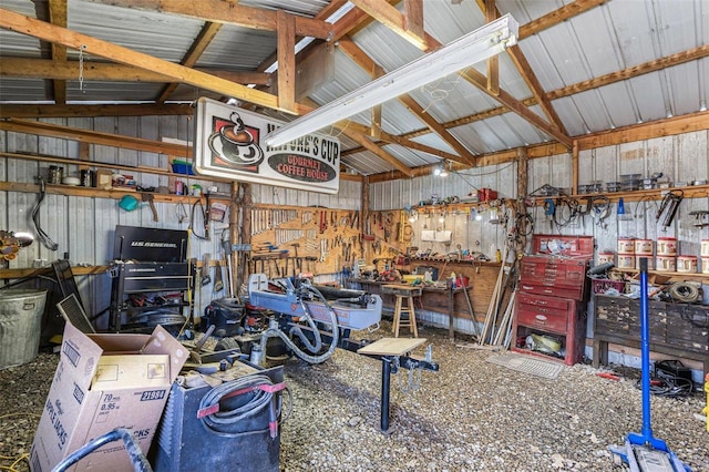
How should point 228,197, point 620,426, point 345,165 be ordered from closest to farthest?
point 620,426, point 228,197, point 345,165

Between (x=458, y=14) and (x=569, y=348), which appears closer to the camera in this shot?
(x=458, y=14)

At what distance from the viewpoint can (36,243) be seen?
4.95 meters

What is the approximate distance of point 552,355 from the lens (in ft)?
16.6

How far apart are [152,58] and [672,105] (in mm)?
5602

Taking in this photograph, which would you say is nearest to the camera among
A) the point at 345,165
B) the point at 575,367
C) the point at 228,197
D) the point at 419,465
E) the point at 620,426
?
the point at 419,465

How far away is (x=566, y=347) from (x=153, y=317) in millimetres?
5713

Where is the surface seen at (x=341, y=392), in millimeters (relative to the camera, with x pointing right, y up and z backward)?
(-133, -1638, -3805)

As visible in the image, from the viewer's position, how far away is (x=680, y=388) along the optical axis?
12.9 feet

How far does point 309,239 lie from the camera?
7.59 meters

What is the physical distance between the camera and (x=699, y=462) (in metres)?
2.71

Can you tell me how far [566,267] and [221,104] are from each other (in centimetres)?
486

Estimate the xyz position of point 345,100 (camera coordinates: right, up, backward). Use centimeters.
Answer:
(-8, 116, -312)

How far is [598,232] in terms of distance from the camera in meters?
5.10

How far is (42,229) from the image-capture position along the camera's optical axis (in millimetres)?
5000

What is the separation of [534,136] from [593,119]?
2.65 feet

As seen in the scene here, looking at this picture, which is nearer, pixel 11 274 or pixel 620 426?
pixel 620 426

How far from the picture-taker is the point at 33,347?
4.42m

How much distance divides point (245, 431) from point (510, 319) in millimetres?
4774

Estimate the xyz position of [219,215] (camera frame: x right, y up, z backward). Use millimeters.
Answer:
(-2418, 368, -6539)

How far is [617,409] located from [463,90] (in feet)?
13.1

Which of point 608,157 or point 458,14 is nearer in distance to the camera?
point 458,14

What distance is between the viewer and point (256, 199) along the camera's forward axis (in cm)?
698
